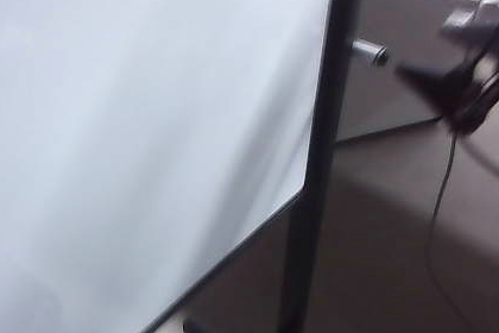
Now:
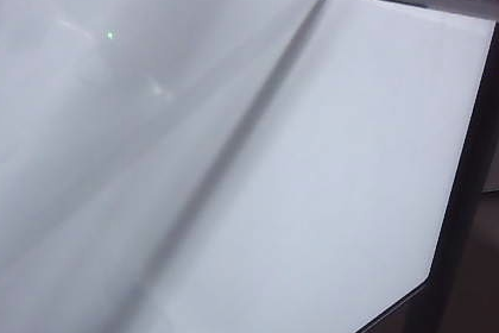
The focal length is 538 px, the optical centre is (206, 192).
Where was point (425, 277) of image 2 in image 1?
[301, 187]
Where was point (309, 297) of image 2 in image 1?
[191, 200]
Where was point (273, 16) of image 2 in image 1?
out of view
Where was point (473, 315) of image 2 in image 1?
[345, 251]
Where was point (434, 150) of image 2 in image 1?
[296, 42]
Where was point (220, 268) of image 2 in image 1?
[91, 153]
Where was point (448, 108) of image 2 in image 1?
out of view
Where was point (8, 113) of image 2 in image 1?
out of view
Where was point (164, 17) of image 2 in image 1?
out of view
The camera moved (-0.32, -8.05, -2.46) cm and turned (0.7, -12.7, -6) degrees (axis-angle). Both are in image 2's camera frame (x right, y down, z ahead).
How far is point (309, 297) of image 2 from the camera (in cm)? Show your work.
Same point in image 1: (191, 200)
Lens distortion: small
Corrected for the turn = (191, 200) rotated by (-0.7, 12.7, 6) degrees = (310, 211)
Disparity in y = 211 - 297 = -86 px
Pixels from centre = 211 - 192 = 19 px
Depth = (focal length × move down - pixels from centre × move ahead) / disparity = (538 × (-8.05) - 19 × (-2.46)) / (-86) = (-4330.9 - (-46.74)) / (-86) = -4284.16 / (-86) = 49.8 cm
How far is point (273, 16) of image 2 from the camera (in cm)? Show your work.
Same point in image 1: out of view, so can't triangulate
Depth by eye ≈ 30.2 cm
